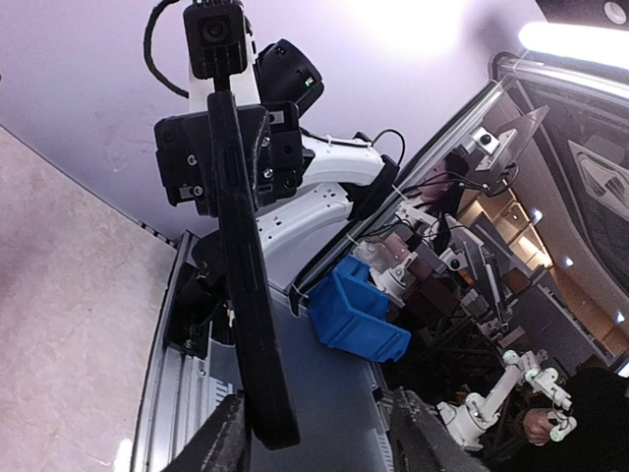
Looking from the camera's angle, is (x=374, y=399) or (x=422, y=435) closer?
(x=422, y=435)

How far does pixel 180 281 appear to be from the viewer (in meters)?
0.56

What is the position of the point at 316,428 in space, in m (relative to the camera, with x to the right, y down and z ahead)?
(0.002, 0.324, 0.528)

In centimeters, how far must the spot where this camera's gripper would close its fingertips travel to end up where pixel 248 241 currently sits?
5.6

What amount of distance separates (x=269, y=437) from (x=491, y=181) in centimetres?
63.8

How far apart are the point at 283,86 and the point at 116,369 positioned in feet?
1.21

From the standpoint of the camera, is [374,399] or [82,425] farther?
[374,399]

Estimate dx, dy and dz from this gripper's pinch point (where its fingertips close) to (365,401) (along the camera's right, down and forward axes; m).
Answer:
(0.107, 0.309, 0.603)

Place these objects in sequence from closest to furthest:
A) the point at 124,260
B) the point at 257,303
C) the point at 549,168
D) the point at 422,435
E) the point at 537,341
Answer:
the point at 422,435, the point at 257,303, the point at 124,260, the point at 537,341, the point at 549,168

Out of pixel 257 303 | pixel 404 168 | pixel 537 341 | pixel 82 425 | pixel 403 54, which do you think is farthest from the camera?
pixel 537 341

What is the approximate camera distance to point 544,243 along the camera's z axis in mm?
4276

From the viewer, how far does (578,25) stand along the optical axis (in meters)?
0.37

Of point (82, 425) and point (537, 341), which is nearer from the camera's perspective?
point (82, 425)

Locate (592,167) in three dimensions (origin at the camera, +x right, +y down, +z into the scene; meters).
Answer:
(2.850, -0.713, 2.742)

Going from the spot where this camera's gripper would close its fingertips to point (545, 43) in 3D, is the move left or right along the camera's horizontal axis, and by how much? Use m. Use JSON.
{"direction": "right", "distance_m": 0.402}

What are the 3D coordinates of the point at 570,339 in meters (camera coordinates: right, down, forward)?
(2.337, 0.943, 2.495)

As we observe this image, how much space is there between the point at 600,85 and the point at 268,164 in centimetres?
52.7

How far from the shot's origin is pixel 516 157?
57.0 cm

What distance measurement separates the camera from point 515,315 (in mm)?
3049

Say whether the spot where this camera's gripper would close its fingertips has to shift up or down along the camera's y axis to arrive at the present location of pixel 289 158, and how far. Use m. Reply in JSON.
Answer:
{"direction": "up", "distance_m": 0.105}

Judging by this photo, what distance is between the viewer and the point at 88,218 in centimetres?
49.6

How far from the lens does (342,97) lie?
24.69 inches

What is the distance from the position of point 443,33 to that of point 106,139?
2.290 feet

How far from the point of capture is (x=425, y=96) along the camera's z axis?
649 mm

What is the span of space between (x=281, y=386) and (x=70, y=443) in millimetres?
319

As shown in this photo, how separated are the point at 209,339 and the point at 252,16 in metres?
0.55

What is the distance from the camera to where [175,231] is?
2.308 feet
